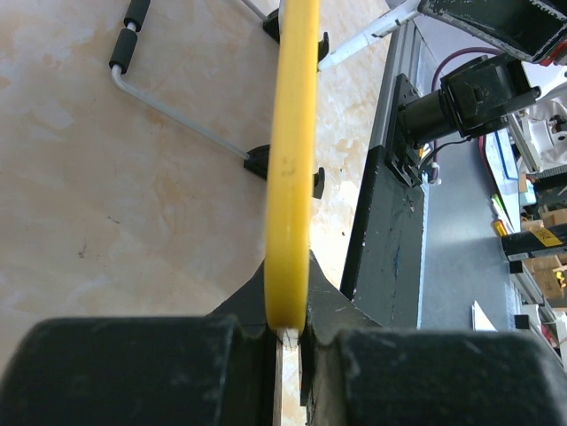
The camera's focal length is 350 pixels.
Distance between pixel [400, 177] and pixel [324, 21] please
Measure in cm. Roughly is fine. about 21 centimetres
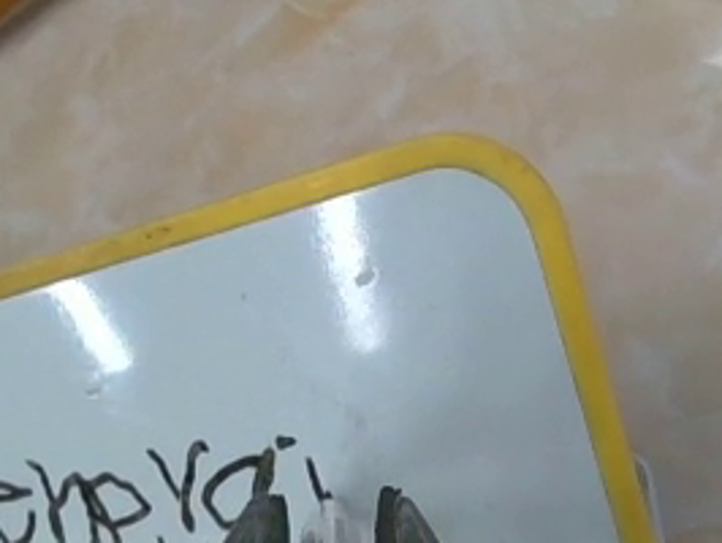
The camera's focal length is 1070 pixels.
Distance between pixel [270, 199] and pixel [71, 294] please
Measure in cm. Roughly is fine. about 5 centimetres
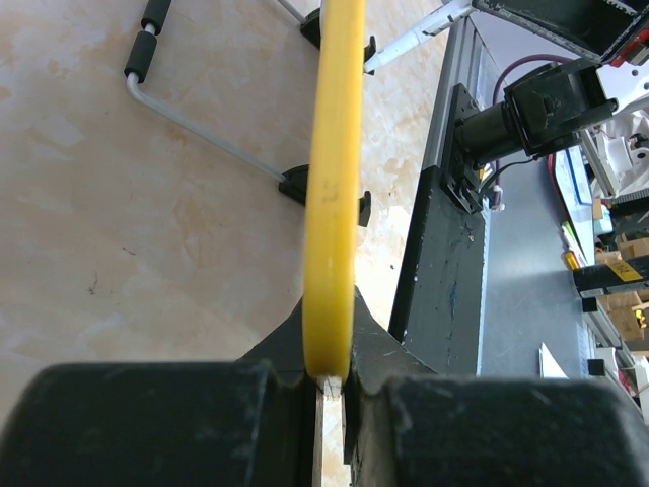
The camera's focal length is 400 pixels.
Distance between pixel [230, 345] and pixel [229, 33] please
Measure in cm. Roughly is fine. about 20 centimetres
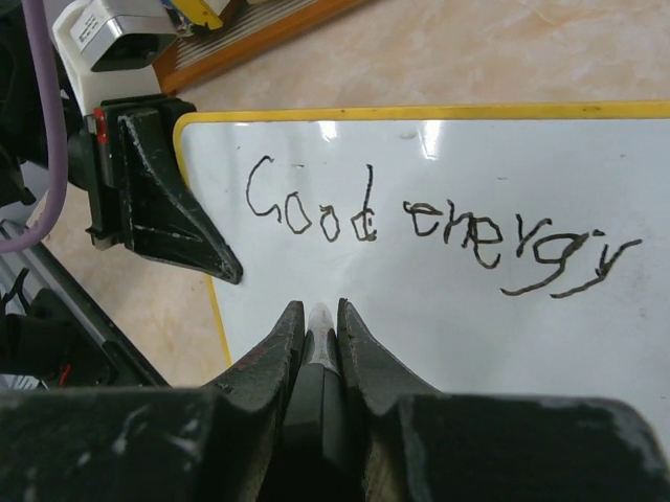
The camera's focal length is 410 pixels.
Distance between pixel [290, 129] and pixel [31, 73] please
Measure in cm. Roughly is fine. about 18 centimetres
